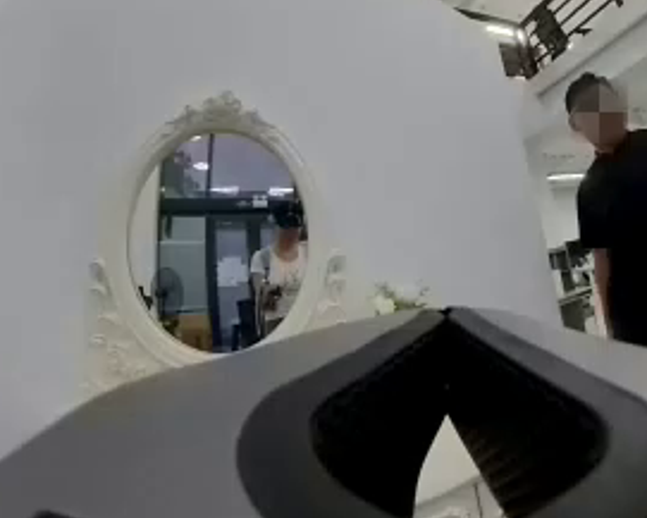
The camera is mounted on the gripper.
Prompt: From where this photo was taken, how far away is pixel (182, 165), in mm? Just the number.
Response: 1000

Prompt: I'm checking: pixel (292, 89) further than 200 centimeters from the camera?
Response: No.

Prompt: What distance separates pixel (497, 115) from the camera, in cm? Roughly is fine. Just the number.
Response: 115

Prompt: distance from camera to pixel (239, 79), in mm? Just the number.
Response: 1023

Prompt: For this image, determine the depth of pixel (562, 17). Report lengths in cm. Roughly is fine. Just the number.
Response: 260

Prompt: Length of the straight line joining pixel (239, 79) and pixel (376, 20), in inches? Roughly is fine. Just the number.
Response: 22

